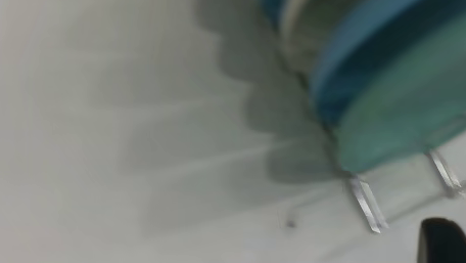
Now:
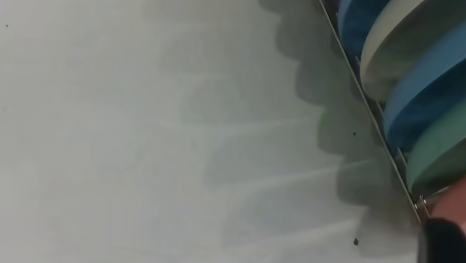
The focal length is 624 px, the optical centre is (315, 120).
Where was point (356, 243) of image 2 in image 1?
[291, 225]
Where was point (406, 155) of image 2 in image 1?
[336, 129]
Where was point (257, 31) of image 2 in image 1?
[173, 4]
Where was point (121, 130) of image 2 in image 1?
[18, 123]
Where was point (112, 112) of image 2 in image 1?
[8, 103]
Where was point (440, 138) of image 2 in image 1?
[366, 110]
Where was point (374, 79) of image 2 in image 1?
[297, 50]
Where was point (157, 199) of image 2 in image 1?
[64, 195]
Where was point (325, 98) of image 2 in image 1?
[253, 73]
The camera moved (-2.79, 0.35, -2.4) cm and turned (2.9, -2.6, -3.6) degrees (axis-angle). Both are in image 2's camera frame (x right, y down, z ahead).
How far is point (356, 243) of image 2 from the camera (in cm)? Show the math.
Match in image 1: (291, 225)
Lens distortion: small
Corrected for the turn = (291, 225) rotated by (-2.9, 2.6, 3.6) degrees = (312, 257)
Shift in x = 312 − 356 = -44 px
Pixels from centre = 312 − 315 = -3 px
Depth = (focal length × move right − pixels from centre × move ahead) / shift = (624 × (-2.79) − (-3) × (-2.4)) / (-44) = (-1740.96 − 7.2) / (-44) = -1748.16 / (-44) = 39.7 cm
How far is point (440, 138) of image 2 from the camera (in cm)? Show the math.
Match in image 1: (366, 110)
Lens distortion: small
Corrected for the turn = (366, 110) rotated by (-2.9, 2.6, 3.6) degrees = (394, 146)
Shift in x = 394 − 440 = -46 px
Pixels from centre = 394 − 315 = 79 px
Depth = (focal length × move right − pixels from centre × move ahead) / shift = (624 × (-2.79) − 79 × (-2.4)) / (-46) = (-1740.96 − (-189.6)) / (-46) = -1551.36 / (-46) = 33.7 cm
